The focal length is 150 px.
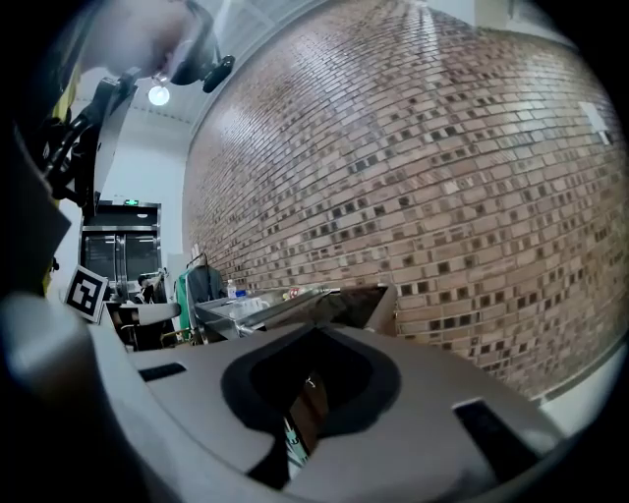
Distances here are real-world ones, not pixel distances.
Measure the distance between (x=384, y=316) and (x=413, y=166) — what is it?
62.2 cm

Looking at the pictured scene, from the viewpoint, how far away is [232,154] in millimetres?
1337

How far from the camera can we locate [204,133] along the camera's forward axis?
7.135 ft

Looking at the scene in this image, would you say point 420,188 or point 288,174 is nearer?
point 420,188

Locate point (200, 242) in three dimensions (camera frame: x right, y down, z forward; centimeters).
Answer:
(-176.5, -11.9, 193.3)

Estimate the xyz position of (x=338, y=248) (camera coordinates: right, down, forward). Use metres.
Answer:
(0.115, -0.009, 0.733)

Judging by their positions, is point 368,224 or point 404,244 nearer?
point 404,244

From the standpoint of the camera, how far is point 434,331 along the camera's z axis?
0.493m

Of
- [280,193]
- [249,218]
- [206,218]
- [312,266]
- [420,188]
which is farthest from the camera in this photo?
[206,218]

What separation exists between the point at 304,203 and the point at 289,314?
61.6 cm

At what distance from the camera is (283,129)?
2.992ft

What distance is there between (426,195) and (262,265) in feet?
3.513

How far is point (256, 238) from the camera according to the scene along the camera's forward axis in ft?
3.607

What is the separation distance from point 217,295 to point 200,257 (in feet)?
1.417

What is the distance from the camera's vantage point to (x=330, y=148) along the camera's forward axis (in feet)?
2.373

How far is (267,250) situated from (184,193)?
362.0 cm

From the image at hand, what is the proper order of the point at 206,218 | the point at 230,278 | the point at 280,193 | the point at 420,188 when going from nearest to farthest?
the point at 420,188
the point at 280,193
the point at 230,278
the point at 206,218

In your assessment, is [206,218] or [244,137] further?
[206,218]

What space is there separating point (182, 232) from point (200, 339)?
320.9 centimetres

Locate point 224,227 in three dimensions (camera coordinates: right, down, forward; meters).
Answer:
(-0.956, -0.237, 1.411)

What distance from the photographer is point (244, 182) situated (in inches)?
46.66

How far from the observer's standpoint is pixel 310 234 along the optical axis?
822mm

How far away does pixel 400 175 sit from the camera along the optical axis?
0.555m
